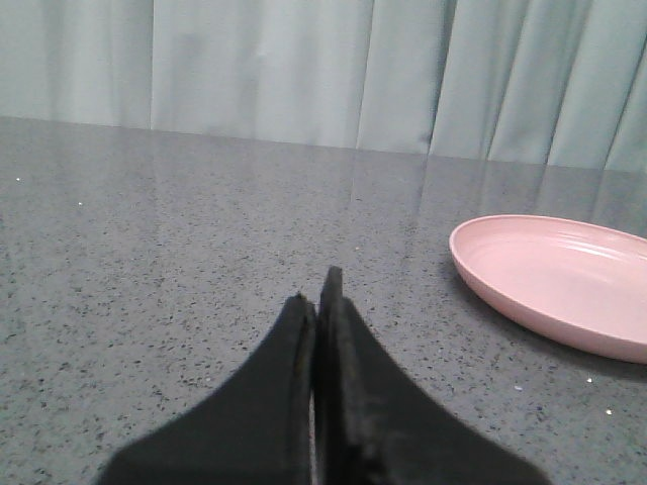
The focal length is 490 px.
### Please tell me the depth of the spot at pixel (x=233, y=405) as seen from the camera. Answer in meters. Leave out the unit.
0.071

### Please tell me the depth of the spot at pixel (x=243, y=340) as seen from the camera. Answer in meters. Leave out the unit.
0.278

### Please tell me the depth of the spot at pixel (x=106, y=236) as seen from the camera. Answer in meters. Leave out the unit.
0.391

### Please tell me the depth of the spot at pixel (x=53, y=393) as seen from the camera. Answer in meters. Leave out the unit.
0.228

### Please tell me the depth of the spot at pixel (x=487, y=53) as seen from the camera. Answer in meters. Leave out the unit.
0.727

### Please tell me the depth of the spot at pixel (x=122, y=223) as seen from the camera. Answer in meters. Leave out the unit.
0.417

